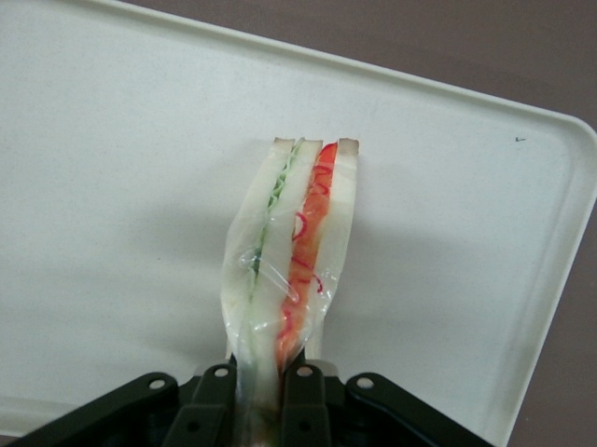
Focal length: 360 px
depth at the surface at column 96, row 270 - 221 mm
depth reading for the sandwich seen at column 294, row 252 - 135 mm
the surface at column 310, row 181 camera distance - 168 mm
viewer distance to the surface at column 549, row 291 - 243 mm
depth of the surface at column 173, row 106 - 206 mm
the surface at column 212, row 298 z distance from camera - 229 mm
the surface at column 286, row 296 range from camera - 124 mm
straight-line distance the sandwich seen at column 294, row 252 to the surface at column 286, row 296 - 19 mm
